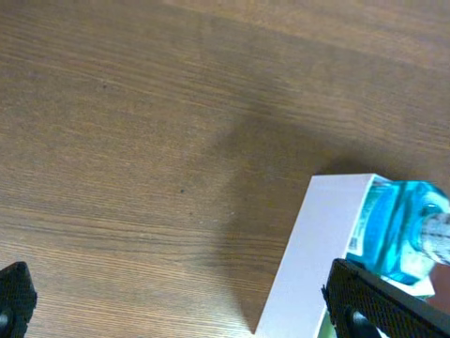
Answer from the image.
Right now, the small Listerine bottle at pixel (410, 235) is 20 centimeters from the gripper tips.
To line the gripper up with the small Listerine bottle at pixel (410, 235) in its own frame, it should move 16 centimeters right and 6 centimeters down.
